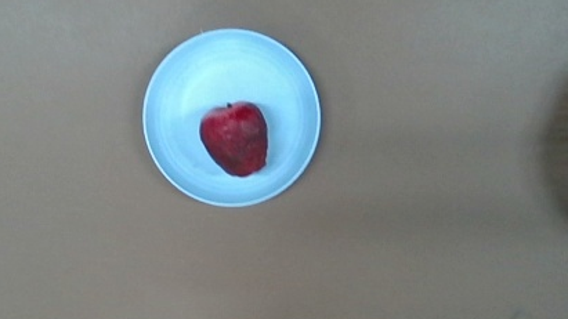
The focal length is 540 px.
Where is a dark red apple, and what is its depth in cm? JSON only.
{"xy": [235, 127], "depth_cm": 56.6}
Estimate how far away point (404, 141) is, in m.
0.62
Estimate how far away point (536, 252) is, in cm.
63.7
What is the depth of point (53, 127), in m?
0.64
